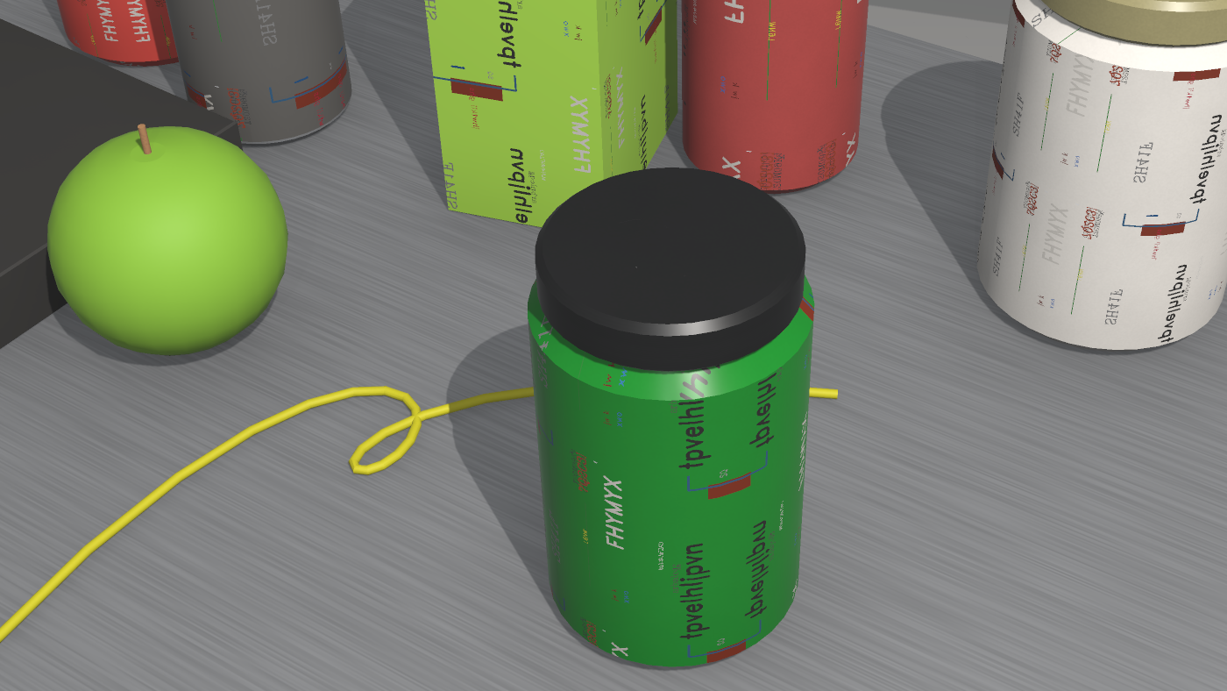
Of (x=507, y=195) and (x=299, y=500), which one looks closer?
(x=299, y=500)

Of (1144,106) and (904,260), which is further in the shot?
(904,260)

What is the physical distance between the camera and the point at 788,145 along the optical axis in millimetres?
648

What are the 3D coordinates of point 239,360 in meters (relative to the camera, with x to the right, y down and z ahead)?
(-0.129, 0.005, 0.606)

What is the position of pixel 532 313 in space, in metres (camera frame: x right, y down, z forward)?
(-0.021, -0.008, 0.451)

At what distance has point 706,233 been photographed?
443 mm

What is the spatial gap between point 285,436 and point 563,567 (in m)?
0.13

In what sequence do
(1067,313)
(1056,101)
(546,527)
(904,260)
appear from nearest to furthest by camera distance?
(546,527)
(1056,101)
(1067,313)
(904,260)

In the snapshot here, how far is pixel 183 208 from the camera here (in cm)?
56.3

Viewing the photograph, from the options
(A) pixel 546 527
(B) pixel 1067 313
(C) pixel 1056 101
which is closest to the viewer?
(A) pixel 546 527

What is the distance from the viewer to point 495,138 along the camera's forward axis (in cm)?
63.7

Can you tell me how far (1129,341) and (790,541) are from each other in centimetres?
16.6

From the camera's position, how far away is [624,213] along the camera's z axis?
451 mm

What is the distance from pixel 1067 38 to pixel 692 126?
0.17 m

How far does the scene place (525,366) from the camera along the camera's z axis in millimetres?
599

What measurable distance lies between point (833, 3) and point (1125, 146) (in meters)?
0.13

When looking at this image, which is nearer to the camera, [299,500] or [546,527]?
[546,527]

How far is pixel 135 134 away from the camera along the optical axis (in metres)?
0.59

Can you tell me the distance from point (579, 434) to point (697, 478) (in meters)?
0.03

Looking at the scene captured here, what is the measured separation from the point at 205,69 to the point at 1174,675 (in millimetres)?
417

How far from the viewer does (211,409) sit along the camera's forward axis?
1.929ft

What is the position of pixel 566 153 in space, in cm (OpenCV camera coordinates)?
(-1.7, -6.9, 63.0)

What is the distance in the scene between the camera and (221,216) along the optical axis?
0.57 meters
